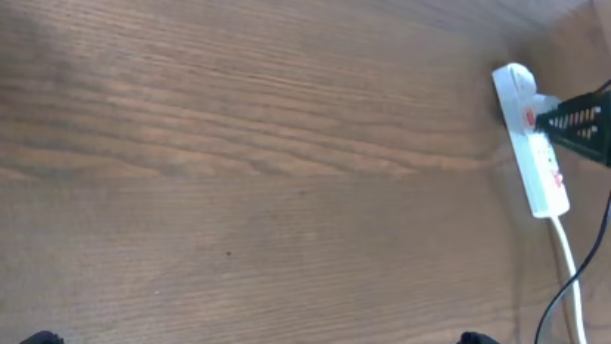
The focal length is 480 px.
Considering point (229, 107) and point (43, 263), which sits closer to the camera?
point (43, 263)

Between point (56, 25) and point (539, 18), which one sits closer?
point (56, 25)

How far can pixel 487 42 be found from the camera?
0.701 metres

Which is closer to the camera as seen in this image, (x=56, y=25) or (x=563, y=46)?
(x=56, y=25)

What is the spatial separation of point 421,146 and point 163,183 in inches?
11.97

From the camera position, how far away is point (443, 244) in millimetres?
516

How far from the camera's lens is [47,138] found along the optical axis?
0.303 m

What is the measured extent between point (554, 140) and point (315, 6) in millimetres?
370

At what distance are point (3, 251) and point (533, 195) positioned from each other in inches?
23.41

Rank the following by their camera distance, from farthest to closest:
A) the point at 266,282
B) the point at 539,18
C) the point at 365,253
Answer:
the point at 539,18
the point at 365,253
the point at 266,282

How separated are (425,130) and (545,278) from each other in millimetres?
249

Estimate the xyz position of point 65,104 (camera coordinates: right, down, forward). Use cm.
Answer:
(-16.4, -4.7, 31.6)

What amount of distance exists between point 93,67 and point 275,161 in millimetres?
162

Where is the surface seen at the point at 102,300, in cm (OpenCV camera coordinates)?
(-13.0, 8.2, 29.4)

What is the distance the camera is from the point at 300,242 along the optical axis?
1.323ft

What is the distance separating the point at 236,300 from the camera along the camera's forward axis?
1.156 ft

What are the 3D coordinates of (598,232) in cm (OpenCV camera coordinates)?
(42.8, 9.0, 73.6)

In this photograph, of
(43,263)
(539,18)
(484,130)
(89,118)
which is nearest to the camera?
(43,263)

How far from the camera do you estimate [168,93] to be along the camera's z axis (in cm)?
36.8

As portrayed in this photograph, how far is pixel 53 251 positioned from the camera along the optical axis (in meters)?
0.285

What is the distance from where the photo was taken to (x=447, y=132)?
0.579 metres

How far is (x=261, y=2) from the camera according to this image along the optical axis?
0.457 meters

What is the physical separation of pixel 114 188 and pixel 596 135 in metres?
0.491
